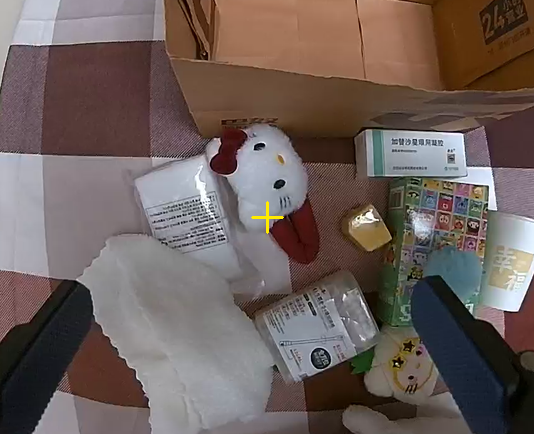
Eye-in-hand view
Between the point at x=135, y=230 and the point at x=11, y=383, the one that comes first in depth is the point at x=11, y=383.
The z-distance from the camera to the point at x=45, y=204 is 11.9 in.
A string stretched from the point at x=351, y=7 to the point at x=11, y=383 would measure 13.8 in.
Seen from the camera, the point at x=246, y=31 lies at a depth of 11.6 in.
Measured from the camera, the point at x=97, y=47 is 12.1 in away.
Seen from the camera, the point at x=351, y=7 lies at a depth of 11.8 in.
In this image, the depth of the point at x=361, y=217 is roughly 11.1 in.
